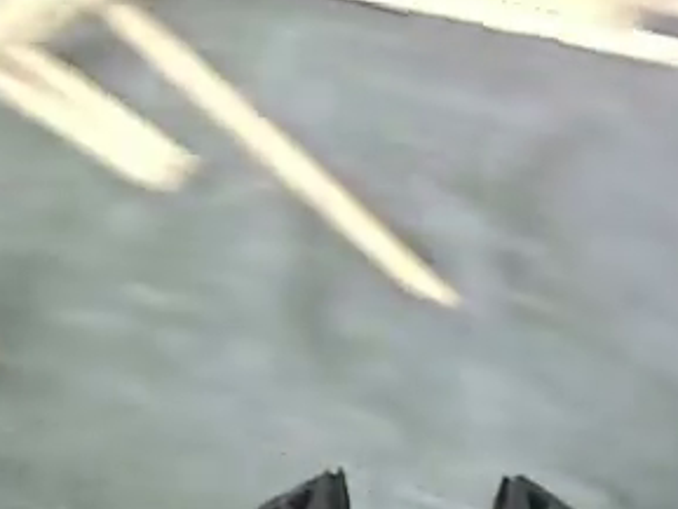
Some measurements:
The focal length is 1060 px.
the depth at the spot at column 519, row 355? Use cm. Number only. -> 22.4
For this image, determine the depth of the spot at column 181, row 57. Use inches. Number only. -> 10.5
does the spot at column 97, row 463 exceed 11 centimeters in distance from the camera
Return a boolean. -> true
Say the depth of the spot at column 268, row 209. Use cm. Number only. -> 24.8
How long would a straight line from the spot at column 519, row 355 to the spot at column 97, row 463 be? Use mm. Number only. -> 97
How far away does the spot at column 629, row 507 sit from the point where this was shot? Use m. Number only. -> 0.209
